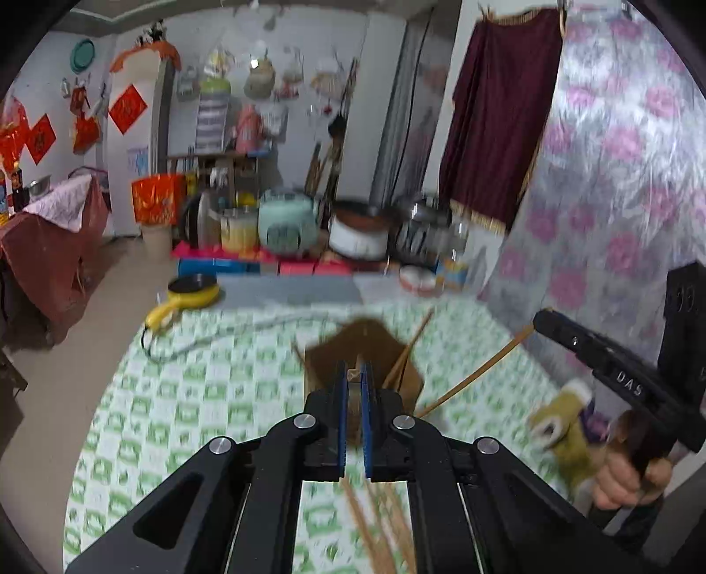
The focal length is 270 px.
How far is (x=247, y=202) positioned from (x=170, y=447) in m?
1.967

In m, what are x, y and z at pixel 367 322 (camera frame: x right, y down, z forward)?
(0.016, 0.027, 0.331)

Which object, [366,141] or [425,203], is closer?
[425,203]

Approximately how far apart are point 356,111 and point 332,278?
1.739m

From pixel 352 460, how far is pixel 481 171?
1027mm

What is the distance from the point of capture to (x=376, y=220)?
0.892m

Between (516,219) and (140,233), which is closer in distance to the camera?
(516,219)

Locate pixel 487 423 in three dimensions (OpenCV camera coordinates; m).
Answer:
(0.245, 0.225, 0.420)

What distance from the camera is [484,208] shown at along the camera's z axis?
0.882 m

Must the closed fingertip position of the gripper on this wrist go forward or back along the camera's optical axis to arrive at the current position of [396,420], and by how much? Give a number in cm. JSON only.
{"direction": "back", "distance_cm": 4.6}

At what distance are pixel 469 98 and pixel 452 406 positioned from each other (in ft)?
3.756

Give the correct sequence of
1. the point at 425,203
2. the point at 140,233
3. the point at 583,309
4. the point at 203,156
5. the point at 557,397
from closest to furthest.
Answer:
the point at 557,397 → the point at 583,309 → the point at 425,203 → the point at 203,156 → the point at 140,233

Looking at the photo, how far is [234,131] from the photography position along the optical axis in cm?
162.7

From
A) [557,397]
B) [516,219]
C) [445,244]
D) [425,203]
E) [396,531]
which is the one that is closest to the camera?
[396,531]

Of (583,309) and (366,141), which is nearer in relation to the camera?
(583,309)

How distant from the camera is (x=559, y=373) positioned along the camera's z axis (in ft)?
1.797

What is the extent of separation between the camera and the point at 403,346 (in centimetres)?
36.2

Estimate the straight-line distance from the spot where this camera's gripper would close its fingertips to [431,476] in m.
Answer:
0.075

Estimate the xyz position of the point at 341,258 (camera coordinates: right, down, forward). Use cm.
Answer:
(-4.6, -15.3, 98.3)

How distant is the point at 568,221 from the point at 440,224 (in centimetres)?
50.7

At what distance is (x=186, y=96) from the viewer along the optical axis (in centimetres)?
148.1

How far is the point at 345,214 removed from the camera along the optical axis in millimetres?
889

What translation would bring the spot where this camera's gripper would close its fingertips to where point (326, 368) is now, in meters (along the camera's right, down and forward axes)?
(-0.036, 0.051, 0.208)

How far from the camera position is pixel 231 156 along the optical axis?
1636 mm

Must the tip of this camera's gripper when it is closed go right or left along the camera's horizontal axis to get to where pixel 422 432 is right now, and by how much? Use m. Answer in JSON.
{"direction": "right", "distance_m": 0.022}

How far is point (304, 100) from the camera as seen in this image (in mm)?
1807

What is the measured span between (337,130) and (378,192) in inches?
26.02
